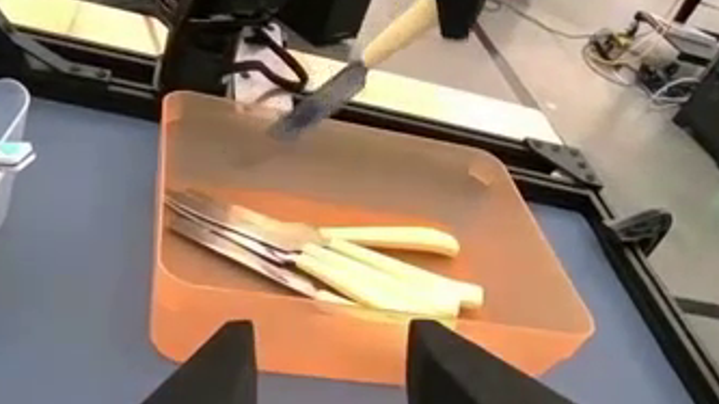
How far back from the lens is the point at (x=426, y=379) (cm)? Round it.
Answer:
Around 9 cm.
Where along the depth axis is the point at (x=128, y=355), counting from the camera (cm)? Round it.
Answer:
36 cm, roughly.
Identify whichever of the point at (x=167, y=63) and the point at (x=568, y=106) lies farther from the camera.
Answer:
The point at (x=568, y=106) is deeper.
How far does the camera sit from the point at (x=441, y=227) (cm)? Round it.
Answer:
Roughly 55 cm.
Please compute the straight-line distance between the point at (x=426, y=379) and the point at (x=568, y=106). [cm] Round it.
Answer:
342 cm
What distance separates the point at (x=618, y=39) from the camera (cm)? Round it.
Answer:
Estimated at 409 cm.
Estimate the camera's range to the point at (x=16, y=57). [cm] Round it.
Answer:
50 cm or so.
